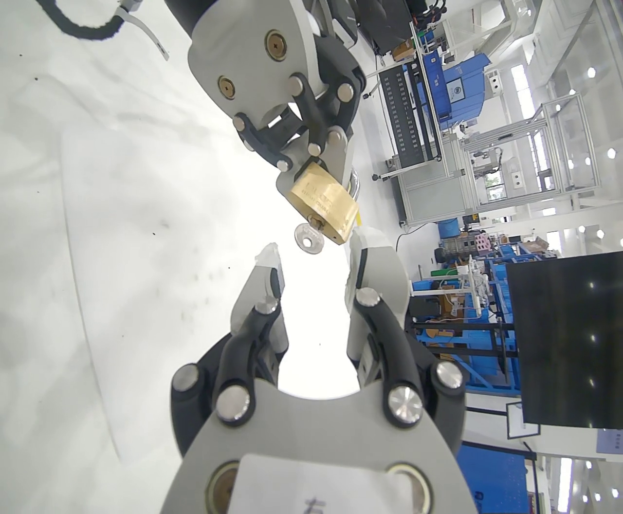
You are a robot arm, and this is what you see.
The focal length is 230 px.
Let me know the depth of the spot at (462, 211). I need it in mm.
2854
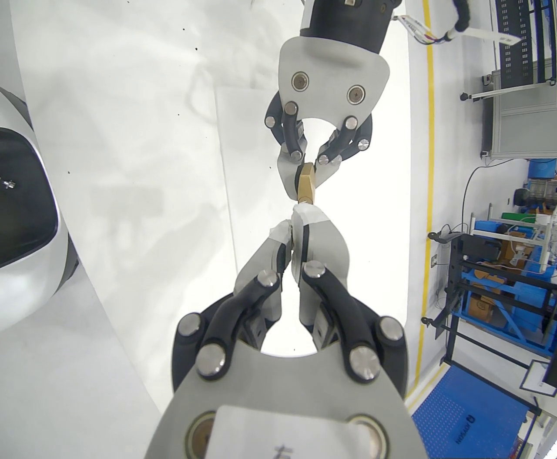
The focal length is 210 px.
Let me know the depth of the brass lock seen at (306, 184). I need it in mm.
165
